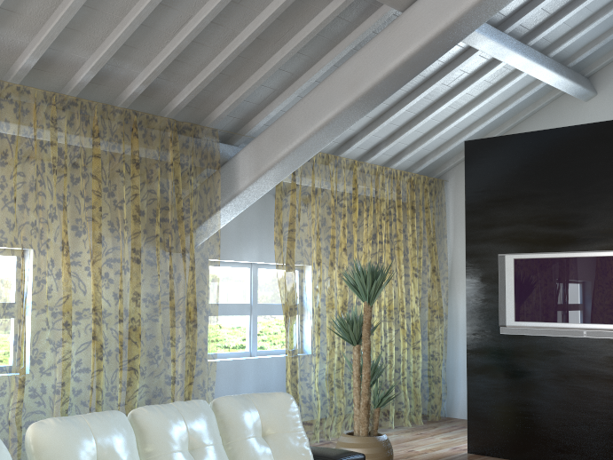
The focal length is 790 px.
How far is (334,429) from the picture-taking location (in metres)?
17.1

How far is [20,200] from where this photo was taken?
9.90 m

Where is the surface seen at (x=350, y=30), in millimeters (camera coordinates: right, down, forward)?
(323, -1463, 5830)

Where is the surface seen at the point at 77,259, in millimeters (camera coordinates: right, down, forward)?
(-2986, 388, 10091)

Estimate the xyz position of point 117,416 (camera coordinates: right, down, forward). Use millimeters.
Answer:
(-751, 743, 3082)

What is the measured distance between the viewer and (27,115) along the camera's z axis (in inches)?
388

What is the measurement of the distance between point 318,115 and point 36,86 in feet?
6.50

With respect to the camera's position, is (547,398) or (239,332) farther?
(239,332)

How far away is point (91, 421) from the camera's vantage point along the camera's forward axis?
2.97 m

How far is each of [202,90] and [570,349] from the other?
3394 mm

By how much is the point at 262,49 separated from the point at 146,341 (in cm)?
590

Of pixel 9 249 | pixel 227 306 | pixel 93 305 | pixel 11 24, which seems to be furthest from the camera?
pixel 93 305

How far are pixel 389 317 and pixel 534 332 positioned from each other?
1379 centimetres

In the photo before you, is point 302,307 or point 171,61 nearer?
point 171,61

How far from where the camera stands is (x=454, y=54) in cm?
668

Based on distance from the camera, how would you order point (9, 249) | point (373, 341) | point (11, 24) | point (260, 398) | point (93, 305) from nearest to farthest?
point (260, 398)
point (11, 24)
point (9, 249)
point (93, 305)
point (373, 341)

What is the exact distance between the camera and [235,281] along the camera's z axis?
7643 mm

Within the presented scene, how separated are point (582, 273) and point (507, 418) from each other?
1.30 m

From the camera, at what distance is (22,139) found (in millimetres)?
10012

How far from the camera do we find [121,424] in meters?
3.06

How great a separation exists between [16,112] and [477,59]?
5.80 m

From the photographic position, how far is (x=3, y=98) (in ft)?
32.0

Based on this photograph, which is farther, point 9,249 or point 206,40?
point 9,249
